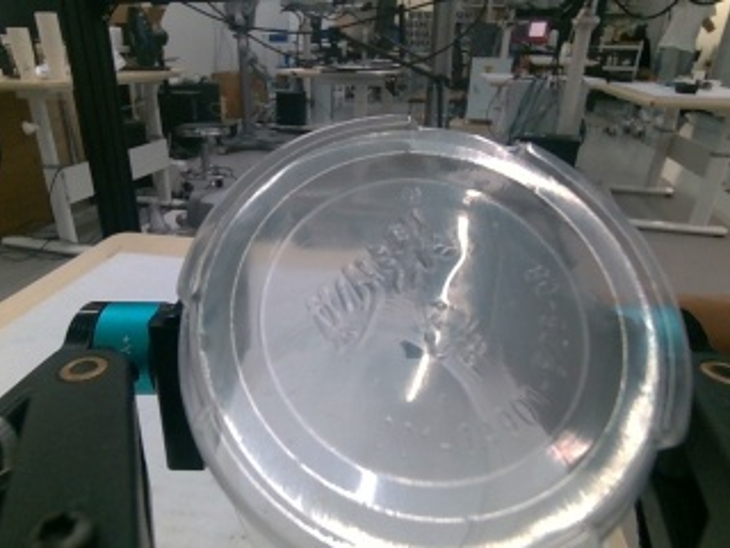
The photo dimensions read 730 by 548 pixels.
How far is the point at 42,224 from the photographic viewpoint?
232.9 cm

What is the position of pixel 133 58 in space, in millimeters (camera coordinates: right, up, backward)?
(-1252, 1166, -2575)

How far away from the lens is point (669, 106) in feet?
7.772

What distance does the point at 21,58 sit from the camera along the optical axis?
186.2 cm

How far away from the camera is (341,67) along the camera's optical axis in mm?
2691

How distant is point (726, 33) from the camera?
4.077 meters

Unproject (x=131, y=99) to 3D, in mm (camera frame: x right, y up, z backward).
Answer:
(-1307, 976, -2664)

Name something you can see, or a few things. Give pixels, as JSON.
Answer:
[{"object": "clear lid", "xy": [432, 343]}]

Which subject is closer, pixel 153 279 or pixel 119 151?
pixel 153 279

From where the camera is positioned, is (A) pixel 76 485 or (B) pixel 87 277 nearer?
(A) pixel 76 485

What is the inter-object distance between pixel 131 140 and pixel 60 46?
0.665 meters

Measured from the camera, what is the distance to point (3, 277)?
1.893 meters

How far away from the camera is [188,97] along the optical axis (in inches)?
140.88

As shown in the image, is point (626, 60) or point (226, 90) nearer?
point (626, 60)

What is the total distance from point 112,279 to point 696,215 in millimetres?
3216

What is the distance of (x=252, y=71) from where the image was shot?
4494mm

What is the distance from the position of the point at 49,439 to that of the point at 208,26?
4746mm

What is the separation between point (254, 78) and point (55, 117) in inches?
114.38
